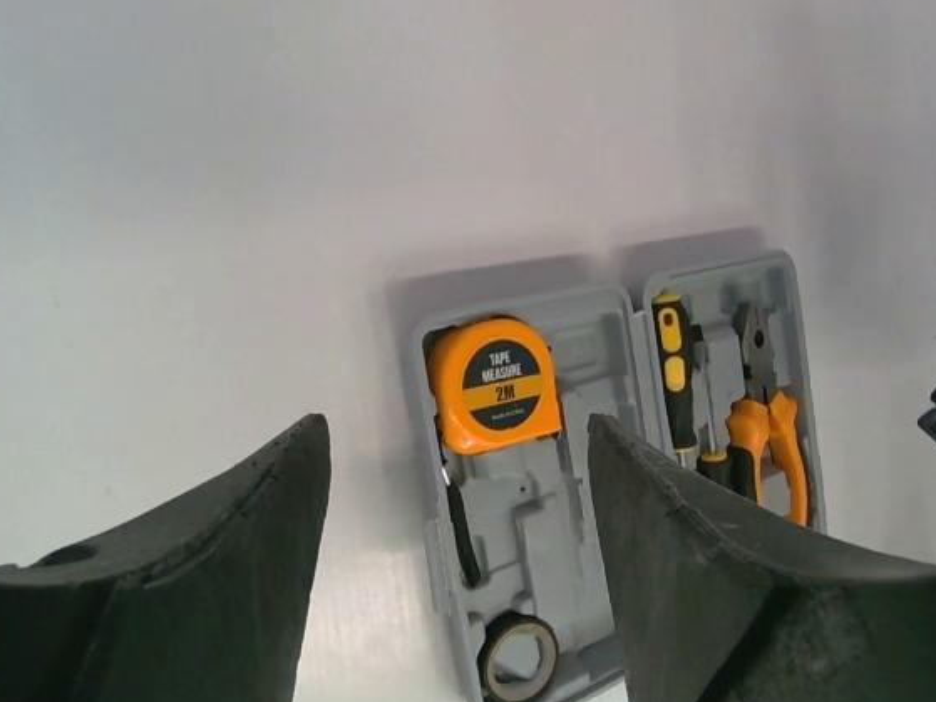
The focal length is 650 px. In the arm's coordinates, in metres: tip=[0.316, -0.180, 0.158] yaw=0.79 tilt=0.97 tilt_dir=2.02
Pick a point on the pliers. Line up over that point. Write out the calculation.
Pliers: at (761, 423)
Where the gripper would land: (310, 398)
Error right in the picture ~ 0.250 m
Error up in the picture ~ -0.021 m
Picture right, in the arm's axes = (cos(yaw), sin(yaw)) = (cos(0.79), sin(0.79)) = (0.704, 0.710)
Picture up, in the arm's axes = (-sin(yaw), cos(yaw)) = (-0.710, 0.704)
Move = error right * picture right + error up * picture up = 0.250 * (0.704, 0.710) + (-0.021) * (-0.710, 0.704) = (0.191, 0.163) m
New position = tip + move = (0.316, -0.180) + (0.191, 0.163) = (0.507, -0.017) m
Distance to move = sqrt(0.191**2 + 0.163**2) = 0.251 m
Already lined up (within 0.02 m)? 0.251 >= 0.02, so no
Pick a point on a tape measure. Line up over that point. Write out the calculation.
Tape measure: at (489, 366)
Where the gripper would land: (310, 398)
Error right in the picture ~ 0.072 m
Error up in the picture ~ 0.014 m
Picture right, in the arm's axes = (cos(yaw), sin(yaw)) = (cos(0.79), sin(0.79)) = (0.704, 0.710)
Picture up, in the arm's axes = (-sin(yaw), cos(yaw)) = (-0.710, 0.704)
Move = error right * picture right + error up * picture up = 0.072 * (0.704, 0.710) + 0.014 * (-0.710, 0.704) = (0.041, 0.061) m
New position = tip + move = (0.316, -0.180) + (0.041, 0.061) = (0.357, -0.119) m
Distance to move = sqrt(0.041**2 + 0.061**2) = 0.073 m
Already lined up (within 0.02 m)? 0.073 >= 0.02, so no
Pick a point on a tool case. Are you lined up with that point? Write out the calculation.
Tool case: at (523, 491)
Where the gripper would land: (310, 398)
Error right in the picture ~ 0.099 m
Error up in the picture ~ -0.048 m
Picture right, in the arm's axes = (cos(yaw), sin(yaw)) = (cos(0.79), sin(0.79)) = (0.704, 0.710)
Picture up, in the arm's axes = (-sin(yaw), cos(yaw)) = (-0.710, 0.704)
Move = error right * picture right + error up * picture up = 0.099 * (0.704, 0.710) + (-0.048) * (-0.710, 0.704) = (0.104, 0.036) m
New position = tip + move = (0.316, -0.180) + (0.104, 0.036) = (0.420, -0.144) m
Distance to move = sqrt(0.104**2 + 0.036**2) = 0.110 m
Lined up (within 0.02 m)? 0.110 >= 0.02, so no
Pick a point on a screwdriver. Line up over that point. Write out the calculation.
Screwdriver: at (668, 310)
Where the gripper would land: (310, 398)
Error right in the picture ~ 0.179 m
Error up in the picture ~ 0.041 m
Picture right, in the arm's axes = (cos(yaw), sin(yaw)) = (cos(0.79), sin(0.79)) = (0.704, 0.710)
Picture up, in the arm's axes = (-sin(yaw), cos(yaw)) = (-0.710, 0.704)
Move = error right * picture right + error up * picture up = 0.179 * (0.704, 0.710) + 0.041 * (-0.710, 0.704) = (0.097, 0.156) m
New position = tip + move = (0.316, -0.180) + (0.097, 0.156) = (0.413, -0.024) m
Distance to move = sqrt(0.097**2 + 0.156**2) = 0.184 m
Already lined up (within 0.02 m)? 0.184 >= 0.02, so no
